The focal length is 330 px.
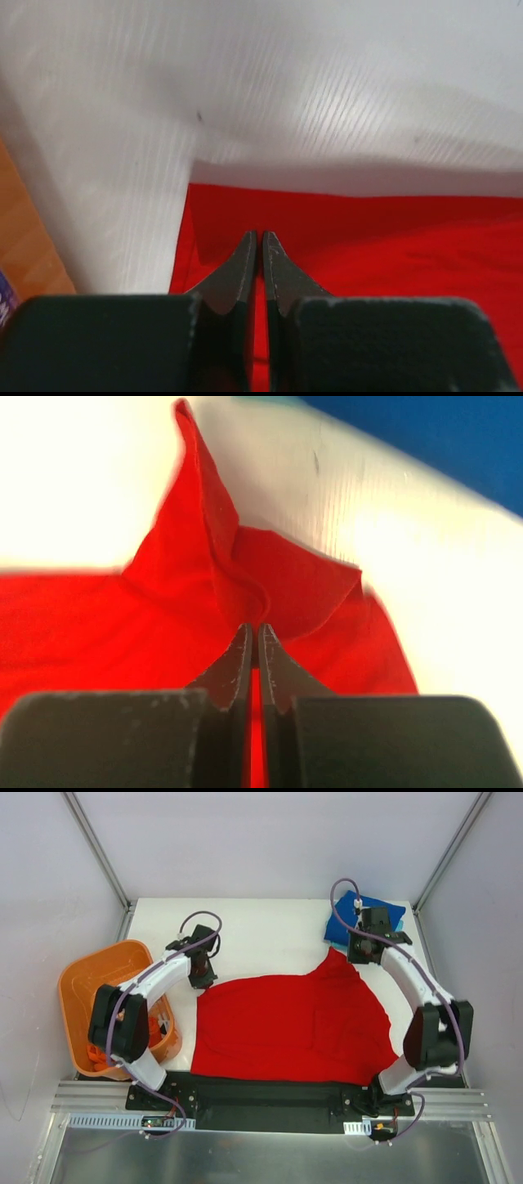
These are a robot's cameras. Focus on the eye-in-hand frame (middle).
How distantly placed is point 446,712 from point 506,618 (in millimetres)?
303

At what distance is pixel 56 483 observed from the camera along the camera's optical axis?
0.269 m

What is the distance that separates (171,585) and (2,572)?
16.2cm

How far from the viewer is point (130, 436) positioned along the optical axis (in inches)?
10.15

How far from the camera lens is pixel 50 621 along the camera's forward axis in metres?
0.277

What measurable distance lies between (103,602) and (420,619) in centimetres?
26.4

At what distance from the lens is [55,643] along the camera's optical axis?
278 mm

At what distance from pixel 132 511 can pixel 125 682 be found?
0.142 metres

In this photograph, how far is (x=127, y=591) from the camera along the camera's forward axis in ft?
0.892

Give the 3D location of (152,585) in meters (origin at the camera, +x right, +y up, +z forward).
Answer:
(-0.087, 0.006, 0.262)

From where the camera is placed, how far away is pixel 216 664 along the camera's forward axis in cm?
9.7

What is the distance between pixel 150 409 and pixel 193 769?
28.1cm

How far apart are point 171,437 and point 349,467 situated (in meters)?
0.139

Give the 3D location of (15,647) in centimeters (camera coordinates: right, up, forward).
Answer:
(-21.0, -4.7, 27.7)

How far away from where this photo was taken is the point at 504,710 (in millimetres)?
291

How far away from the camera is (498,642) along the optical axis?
0.278m

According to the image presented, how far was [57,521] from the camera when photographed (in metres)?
0.276

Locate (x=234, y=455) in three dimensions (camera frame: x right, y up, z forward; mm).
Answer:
(-20, 104, 253)
